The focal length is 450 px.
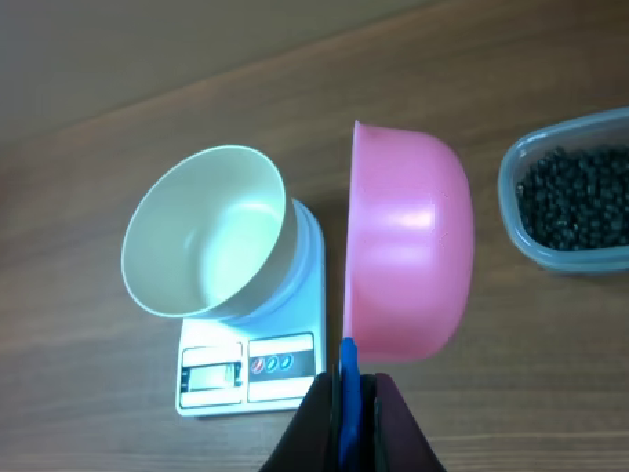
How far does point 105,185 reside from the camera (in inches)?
26.17

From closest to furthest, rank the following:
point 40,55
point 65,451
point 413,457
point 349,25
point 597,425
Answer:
point 413,457 → point 597,425 → point 65,451 → point 349,25 → point 40,55

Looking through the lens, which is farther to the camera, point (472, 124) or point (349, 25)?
point (349, 25)

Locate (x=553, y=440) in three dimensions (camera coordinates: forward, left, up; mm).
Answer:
(307, -172, -148)

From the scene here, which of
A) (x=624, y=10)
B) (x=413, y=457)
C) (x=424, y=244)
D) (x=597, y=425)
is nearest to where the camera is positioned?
(x=413, y=457)

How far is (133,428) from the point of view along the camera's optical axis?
1.522ft

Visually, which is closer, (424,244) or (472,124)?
(424,244)

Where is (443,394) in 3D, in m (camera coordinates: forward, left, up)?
(0.352, -0.104, -0.127)

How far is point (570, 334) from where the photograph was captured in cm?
33.1

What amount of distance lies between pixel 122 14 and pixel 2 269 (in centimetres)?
39.6

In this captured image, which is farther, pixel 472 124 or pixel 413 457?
pixel 472 124

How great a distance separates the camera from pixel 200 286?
456mm

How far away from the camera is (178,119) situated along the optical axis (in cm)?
66.2

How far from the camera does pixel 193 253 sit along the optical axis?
1.544 feet

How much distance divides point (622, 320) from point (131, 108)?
71.1 centimetres

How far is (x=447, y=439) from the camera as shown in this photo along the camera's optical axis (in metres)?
0.338

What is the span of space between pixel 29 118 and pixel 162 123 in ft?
0.865

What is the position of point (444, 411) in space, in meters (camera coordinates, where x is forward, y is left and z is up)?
(0.346, -0.103, -0.139)

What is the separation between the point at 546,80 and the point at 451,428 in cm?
34.9

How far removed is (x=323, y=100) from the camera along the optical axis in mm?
557

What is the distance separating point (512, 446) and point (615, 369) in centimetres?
9.5

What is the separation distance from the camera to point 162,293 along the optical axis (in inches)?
16.53

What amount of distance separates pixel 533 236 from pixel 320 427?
1.015ft
